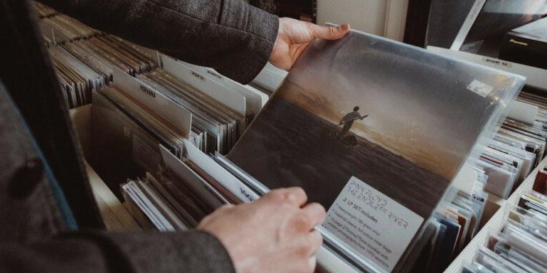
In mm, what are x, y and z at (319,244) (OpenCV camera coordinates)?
(61, 140, 509)

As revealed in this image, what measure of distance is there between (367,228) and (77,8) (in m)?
0.68

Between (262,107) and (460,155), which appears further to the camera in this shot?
(262,107)

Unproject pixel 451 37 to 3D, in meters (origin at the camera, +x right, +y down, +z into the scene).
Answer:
(0.58, -0.32, 1.25)

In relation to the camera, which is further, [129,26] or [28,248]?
[129,26]

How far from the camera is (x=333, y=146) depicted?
0.79 metres

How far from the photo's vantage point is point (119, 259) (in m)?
0.37

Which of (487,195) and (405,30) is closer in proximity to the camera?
(487,195)

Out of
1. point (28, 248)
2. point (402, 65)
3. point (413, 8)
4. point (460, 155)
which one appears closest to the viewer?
point (28, 248)

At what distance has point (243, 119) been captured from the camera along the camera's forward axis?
0.97 metres

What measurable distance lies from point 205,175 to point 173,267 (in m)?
0.37

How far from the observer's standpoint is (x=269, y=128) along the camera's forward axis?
0.90m

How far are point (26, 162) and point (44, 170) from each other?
2 centimetres

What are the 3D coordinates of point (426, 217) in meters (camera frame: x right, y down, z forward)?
(0.25, 0.13, 0.64)

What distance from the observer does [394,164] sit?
2.33ft

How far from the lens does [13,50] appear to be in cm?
50

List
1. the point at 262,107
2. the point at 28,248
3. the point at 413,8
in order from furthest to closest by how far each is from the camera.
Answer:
the point at 413,8
the point at 262,107
the point at 28,248

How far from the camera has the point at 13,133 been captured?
42cm

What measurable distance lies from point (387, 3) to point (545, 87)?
21.0 inches

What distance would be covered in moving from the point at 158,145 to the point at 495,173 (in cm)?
73

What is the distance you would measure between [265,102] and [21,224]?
0.63 m

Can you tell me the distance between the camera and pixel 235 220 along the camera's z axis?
47 cm

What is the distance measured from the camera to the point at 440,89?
0.72 metres
